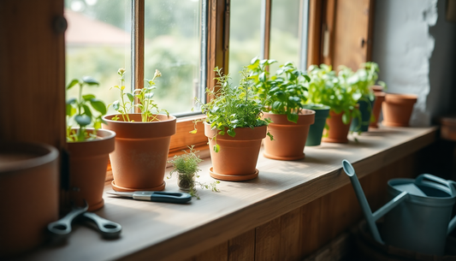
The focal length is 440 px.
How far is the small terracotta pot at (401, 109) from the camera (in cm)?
222.7
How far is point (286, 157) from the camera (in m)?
1.558
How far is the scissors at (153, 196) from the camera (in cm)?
109.5
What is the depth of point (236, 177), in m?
1.299
